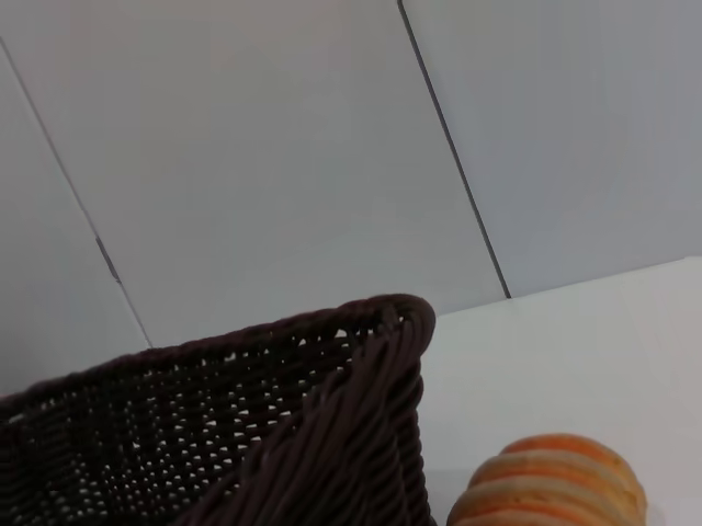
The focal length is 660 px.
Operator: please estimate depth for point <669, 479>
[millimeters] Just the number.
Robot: 309
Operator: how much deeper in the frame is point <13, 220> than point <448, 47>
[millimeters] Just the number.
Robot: 169
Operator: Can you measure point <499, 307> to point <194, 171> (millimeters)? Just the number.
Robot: 274
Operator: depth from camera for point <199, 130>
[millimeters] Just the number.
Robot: 539
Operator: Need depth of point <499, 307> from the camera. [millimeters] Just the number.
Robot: 527
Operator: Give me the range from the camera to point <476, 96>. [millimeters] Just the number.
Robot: 466
